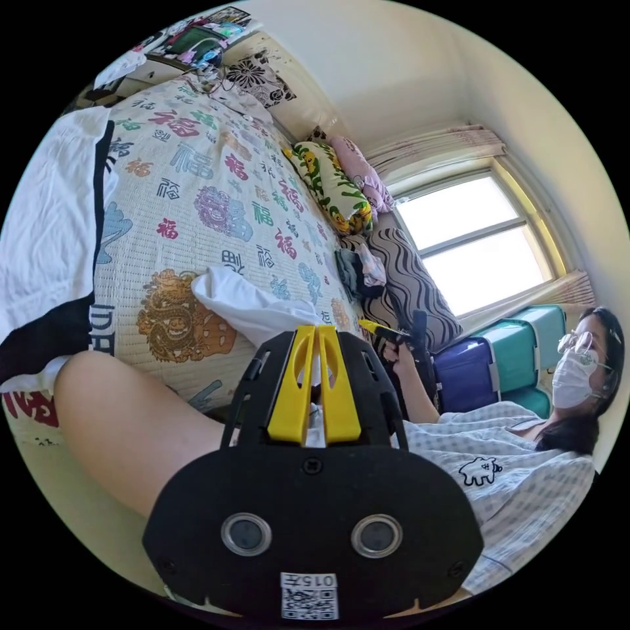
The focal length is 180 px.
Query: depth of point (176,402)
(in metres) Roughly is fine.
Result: 0.19 m.
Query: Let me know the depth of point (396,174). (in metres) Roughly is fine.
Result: 1.54 m.
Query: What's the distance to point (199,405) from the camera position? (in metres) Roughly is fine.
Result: 0.29 m.
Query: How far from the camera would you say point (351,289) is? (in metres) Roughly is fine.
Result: 1.20 m.
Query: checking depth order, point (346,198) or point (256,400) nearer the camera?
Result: Point (256,400).
